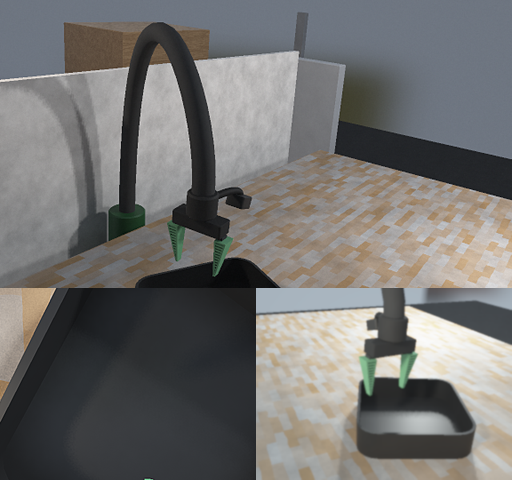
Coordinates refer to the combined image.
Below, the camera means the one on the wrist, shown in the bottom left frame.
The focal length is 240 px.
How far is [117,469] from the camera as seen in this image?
205mm

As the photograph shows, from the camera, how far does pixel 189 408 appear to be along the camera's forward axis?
0.19 metres

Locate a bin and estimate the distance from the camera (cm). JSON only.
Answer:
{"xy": [170, 408], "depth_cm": 18.9}

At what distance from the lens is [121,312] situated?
0.565 feet

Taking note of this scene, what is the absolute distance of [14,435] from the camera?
19.9cm

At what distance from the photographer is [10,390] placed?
0.14m

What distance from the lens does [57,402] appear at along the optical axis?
0.625 feet

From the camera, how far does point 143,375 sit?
0.601 feet

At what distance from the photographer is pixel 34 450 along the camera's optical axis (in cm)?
20.3

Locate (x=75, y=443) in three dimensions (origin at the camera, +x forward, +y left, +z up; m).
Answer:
(0.200, 0.045, -0.051)
